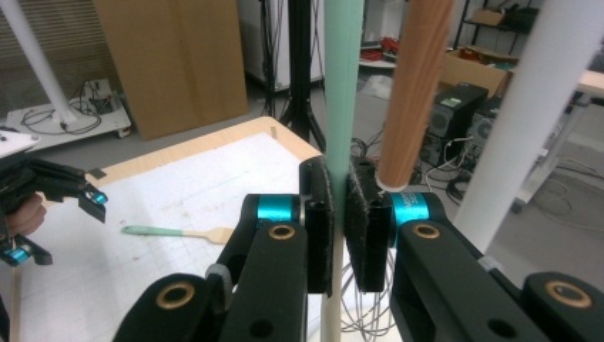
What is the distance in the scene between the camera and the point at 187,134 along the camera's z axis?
2.021 m

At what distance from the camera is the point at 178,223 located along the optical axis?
21.28 inches

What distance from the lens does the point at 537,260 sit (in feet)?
4.051

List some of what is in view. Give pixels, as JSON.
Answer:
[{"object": "green handle", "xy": [342, 86]}]

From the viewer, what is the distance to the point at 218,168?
2.182 feet

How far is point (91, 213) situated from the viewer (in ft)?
1.238

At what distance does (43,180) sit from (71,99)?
2.329 metres

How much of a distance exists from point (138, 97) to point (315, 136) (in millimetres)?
1068

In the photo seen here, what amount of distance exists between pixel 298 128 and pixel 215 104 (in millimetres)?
731

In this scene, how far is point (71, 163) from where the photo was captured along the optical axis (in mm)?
1740

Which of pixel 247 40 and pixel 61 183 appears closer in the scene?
pixel 61 183

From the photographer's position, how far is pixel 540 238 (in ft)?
4.330

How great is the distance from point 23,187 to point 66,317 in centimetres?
18.2

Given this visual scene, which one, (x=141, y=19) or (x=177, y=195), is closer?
(x=177, y=195)

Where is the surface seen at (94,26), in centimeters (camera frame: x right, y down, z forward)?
(-141.5, -98.2, 209.0)

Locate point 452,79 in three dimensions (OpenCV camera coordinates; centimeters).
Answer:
(120.6, -73.7, 248.4)

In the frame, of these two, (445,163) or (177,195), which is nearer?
(177,195)

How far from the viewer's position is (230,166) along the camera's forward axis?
0.674 metres
